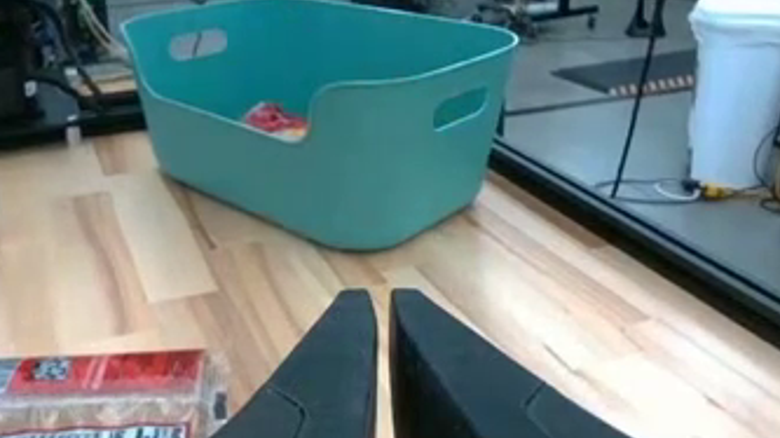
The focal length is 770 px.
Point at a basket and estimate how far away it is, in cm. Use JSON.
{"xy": [322, 113], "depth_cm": 45.3}
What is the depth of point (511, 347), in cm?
40.0
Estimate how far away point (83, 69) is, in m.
0.81
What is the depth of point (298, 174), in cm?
48.6
